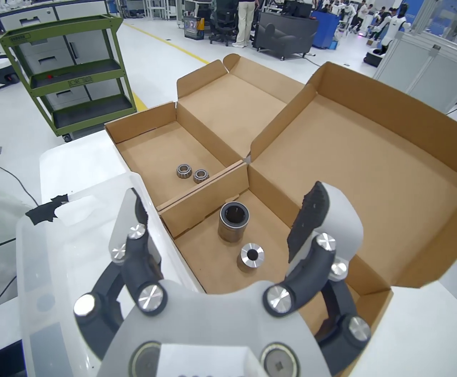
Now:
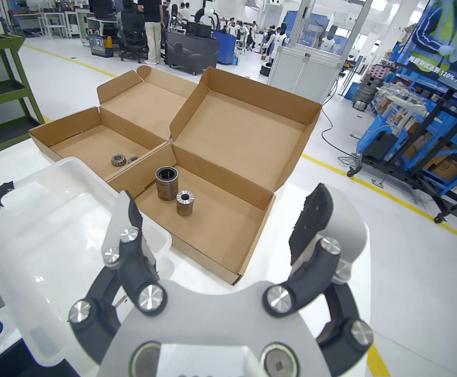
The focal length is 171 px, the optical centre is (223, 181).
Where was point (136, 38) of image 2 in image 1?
[228, 19]
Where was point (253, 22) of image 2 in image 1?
[362, 1]
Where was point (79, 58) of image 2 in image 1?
[173, 39]
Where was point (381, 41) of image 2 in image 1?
out of view
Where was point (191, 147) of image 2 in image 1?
[273, 176]
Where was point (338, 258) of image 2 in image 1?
on the gripper
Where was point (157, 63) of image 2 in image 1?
[245, 45]
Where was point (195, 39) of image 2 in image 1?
[291, 19]
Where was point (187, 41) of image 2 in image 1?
[281, 21]
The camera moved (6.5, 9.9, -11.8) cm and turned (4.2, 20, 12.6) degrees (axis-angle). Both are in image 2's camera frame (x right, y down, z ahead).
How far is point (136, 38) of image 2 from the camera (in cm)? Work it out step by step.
Match in image 1: (228, 19)
Lens distortion: too large to triangulate
Depth by eye ≈ 305.5 cm
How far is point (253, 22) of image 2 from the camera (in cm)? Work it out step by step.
Match in image 1: (362, 1)
Lens distortion: too large to triangulate
Depth by eye ≈ 499.3 cm
